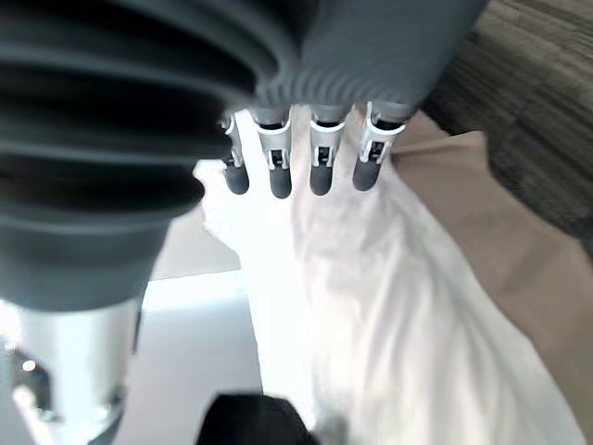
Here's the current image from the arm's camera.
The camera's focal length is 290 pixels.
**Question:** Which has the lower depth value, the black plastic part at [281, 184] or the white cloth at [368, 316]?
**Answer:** the black plastic part

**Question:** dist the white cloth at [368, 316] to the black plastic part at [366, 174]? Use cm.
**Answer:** approximately 20.8 centimeters

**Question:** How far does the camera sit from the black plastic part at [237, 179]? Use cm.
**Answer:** approximately 15.6 centimeters

